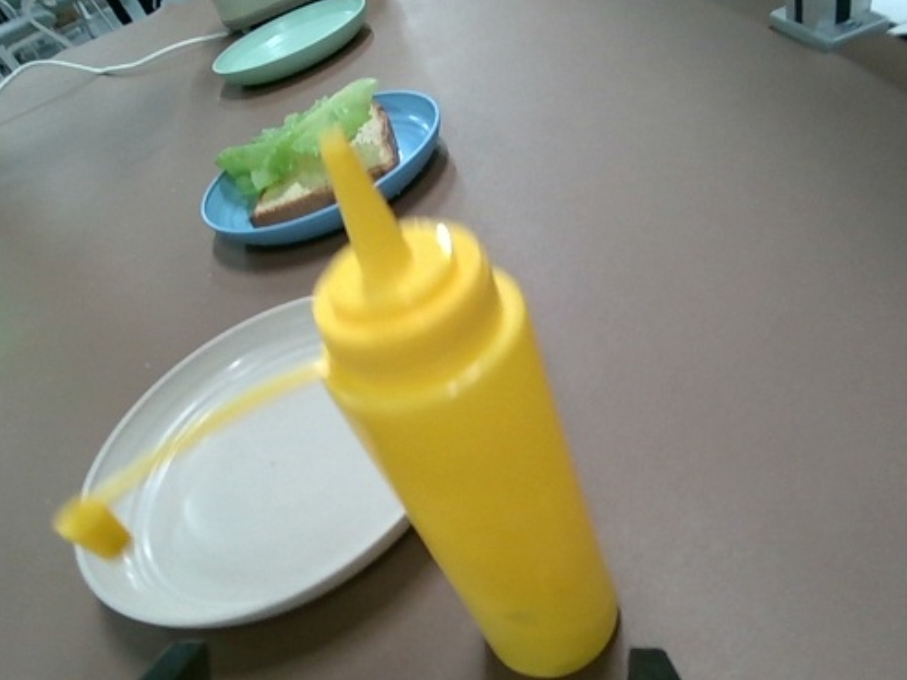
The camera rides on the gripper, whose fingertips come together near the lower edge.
What's the fingertip-to-target distance if the target is the yellow squeeze bottle?
(a) 1.9 inches
(b) 2.7 inches
(c) 1.0 inches
(d) 1.4 inches
b
How far are the tips of the gripper jaws from the cream plate at pixel column 277, row 509?
(a) 7.0 inches
(b) 12.2 inches
a
